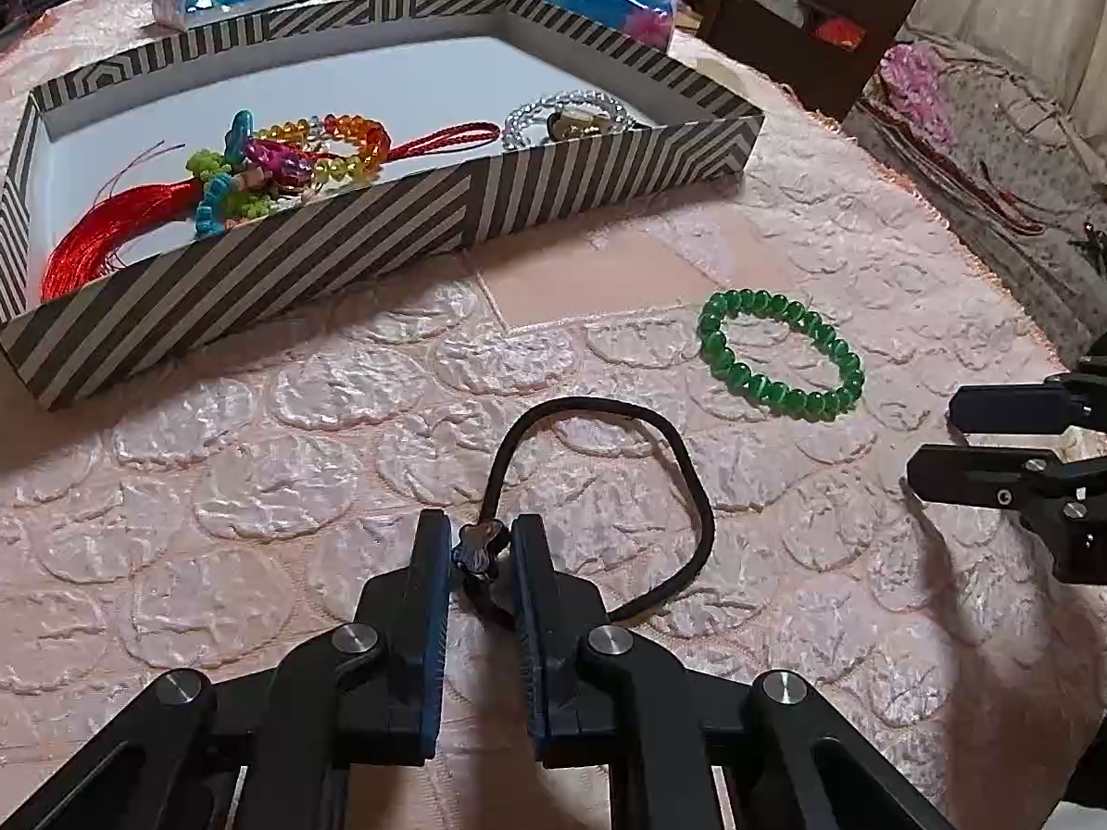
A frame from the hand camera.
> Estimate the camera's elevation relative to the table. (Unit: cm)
Approximately 12.2 centimeters
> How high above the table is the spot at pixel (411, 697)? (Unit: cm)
Approximately 3.9 centimeters
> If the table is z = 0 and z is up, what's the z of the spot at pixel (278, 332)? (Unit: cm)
Approximately 0.0 centimeters
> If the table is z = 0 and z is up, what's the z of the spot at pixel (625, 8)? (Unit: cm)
Approximately 2.8 centimeters
